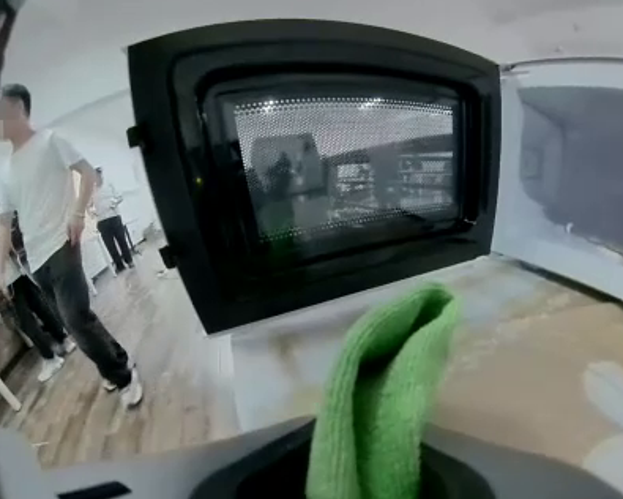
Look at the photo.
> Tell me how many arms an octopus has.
An octopus has eight arms.
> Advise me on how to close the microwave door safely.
Move the cloth and gripper clear of the opening, then push the door gently along its hinge arc until it latches.
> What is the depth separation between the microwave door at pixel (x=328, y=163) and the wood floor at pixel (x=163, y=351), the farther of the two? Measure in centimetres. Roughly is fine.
124 centimeters
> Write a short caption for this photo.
Green cloth beside an open microwave
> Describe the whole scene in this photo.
A gripper holds a folded green cloth in front of a microwave whose door is swung open, showing its black inner side and mesh window. To the left, people stand or walk on a wood-look floor in a bright room with pale walls.
